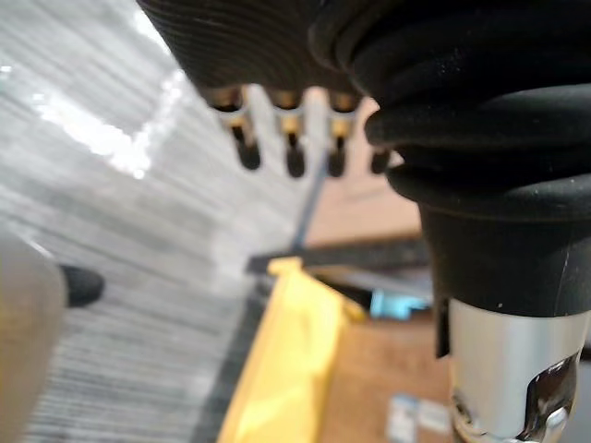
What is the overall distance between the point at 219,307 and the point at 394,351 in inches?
14.84

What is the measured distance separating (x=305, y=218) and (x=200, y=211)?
0.28 m

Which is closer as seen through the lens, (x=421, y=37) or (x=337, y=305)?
(x=421, y=37)

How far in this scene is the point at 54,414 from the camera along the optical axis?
43.8 cm

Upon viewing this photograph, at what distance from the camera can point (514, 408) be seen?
0.07 metres

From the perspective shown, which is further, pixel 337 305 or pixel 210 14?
pixel 337 305

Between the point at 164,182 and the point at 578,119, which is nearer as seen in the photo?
the point at 578,119

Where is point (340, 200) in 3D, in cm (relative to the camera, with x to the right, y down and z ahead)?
(9.3, -7.1, 69.9)

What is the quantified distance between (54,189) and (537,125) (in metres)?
0.64

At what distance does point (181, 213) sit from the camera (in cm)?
61.0

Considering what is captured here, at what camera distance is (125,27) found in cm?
59.9

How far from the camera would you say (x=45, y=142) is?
1.598 ft

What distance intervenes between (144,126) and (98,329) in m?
0.41

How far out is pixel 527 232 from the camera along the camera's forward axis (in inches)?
2.14

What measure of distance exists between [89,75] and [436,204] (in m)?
0.72

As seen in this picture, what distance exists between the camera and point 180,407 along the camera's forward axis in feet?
1.80

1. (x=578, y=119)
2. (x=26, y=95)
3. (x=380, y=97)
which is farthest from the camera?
(x=26, y=95)

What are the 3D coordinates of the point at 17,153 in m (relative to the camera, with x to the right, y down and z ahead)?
(-0.472, -0.124, 0.461)

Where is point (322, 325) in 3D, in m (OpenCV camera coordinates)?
(0.038, 0.186, 0.542)

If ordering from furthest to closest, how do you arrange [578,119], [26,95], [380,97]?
[26,95]
[380,97]
[578,119]

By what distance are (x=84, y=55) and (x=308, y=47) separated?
0.70m

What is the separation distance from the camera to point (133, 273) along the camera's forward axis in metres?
0.54

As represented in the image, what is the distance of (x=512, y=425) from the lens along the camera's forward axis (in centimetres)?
6.8
